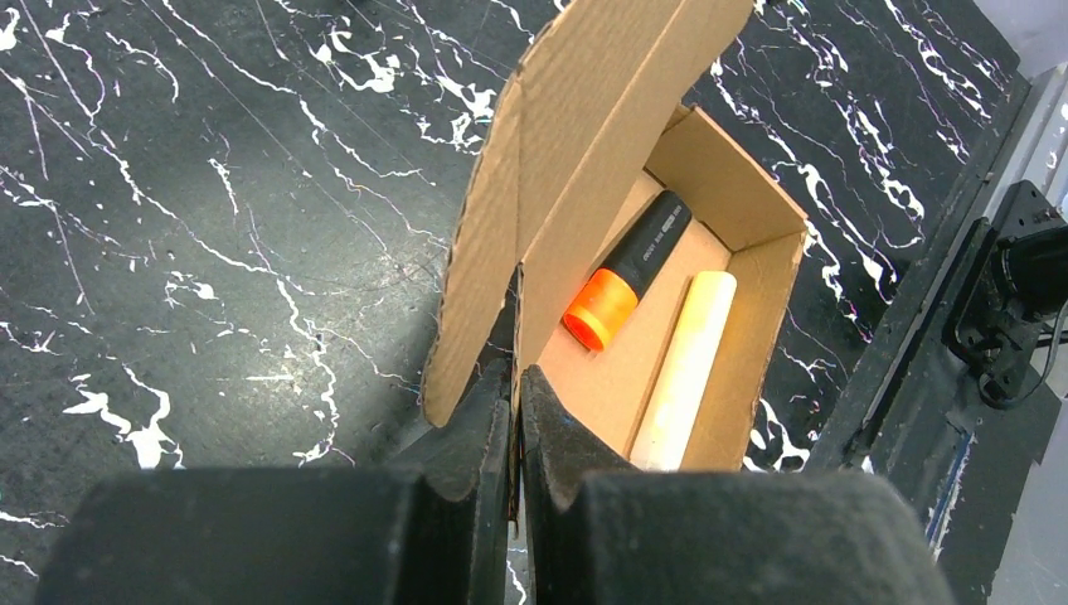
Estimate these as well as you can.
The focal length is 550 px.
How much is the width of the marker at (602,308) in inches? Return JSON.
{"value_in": 1.0}
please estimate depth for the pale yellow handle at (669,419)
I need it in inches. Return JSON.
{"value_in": 10.3}
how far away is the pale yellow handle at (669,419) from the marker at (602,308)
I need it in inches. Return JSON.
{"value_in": 2.5}
